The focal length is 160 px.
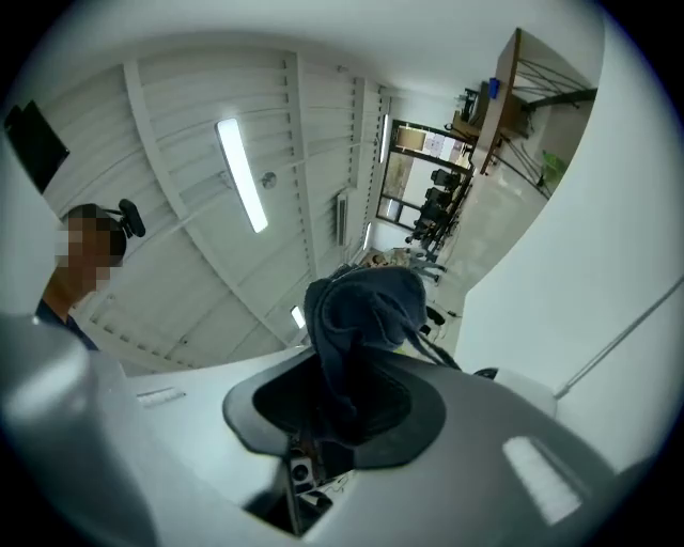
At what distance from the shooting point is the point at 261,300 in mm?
2873

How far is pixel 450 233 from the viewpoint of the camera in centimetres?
392.8

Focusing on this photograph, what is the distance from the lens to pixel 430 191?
413.6cm

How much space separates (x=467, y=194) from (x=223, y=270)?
538.7 centimetres

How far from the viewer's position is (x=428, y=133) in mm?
3279

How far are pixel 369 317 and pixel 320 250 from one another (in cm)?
397.1

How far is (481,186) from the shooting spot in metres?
2.533

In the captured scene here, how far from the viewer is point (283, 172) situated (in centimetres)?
205.6

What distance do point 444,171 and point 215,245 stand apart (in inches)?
212.51

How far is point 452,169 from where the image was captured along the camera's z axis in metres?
3.547

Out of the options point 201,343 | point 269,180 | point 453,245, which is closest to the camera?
point 269,180

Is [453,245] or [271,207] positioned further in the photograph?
[453,245]

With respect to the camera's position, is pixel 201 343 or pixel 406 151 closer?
pixel 201 343

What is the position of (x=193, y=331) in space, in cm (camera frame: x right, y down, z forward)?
(-206.6, 90.5, 174.5)

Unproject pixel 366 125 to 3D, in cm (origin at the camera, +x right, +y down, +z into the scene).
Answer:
(64.5, -344.5, 311.5)

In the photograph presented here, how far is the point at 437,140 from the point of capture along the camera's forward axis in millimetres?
3287

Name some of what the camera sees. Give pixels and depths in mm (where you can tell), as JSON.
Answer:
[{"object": "cloth", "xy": [363, 311], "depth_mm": 102}, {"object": "thin white cable", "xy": [646, 315]}]

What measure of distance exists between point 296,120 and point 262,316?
3.178 meters
